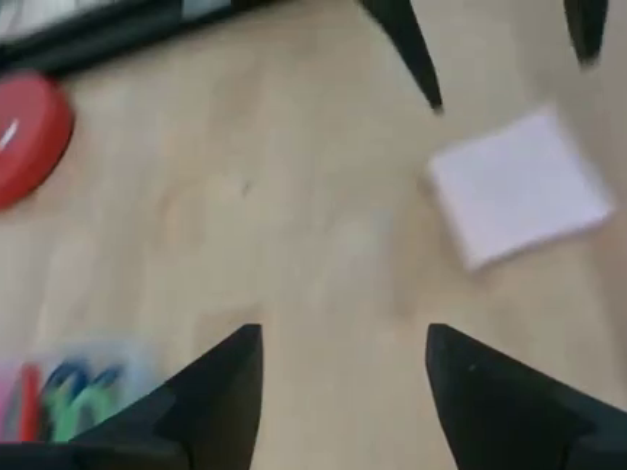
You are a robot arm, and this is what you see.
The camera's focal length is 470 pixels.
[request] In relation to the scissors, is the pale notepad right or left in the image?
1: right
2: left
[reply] 1: right
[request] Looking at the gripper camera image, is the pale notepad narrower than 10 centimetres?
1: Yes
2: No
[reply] 1: Yes
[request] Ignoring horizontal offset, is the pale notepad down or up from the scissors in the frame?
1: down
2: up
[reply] 2: up
